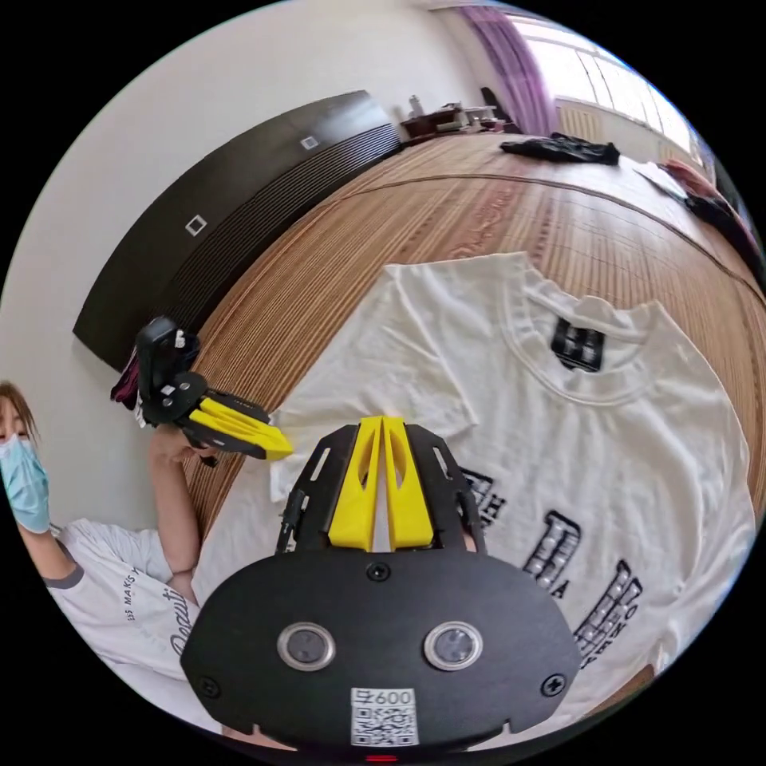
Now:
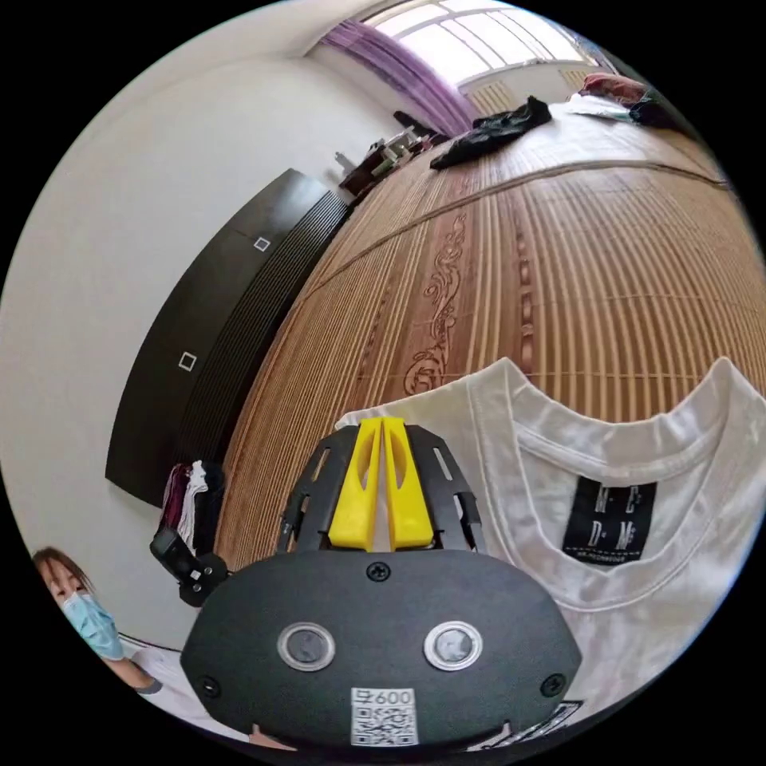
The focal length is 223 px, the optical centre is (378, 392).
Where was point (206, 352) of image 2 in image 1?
[218, 220]
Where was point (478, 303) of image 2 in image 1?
[510, 233]
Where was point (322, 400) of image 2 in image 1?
[358, 263]
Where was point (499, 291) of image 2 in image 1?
[526, 232]
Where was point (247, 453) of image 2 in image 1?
[243, 311]
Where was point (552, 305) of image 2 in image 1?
[556, 248]
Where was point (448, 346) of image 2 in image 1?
[483, 246]
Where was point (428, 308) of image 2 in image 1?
[472, 225]
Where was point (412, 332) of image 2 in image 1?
[456, 234]
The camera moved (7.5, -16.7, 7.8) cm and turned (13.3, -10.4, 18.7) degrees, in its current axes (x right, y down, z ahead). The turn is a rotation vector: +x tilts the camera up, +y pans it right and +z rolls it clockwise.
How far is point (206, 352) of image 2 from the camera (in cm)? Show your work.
Same point in image 1: (218, 220)
Lens distortion: too large to triangulate
Depth by eye ≈ 104.3 cm
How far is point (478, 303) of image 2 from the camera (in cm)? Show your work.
Same point in image 1: (510, 233)
Lens distortion: too large to triangulate
Depth by eye ≈ 23.2 cm
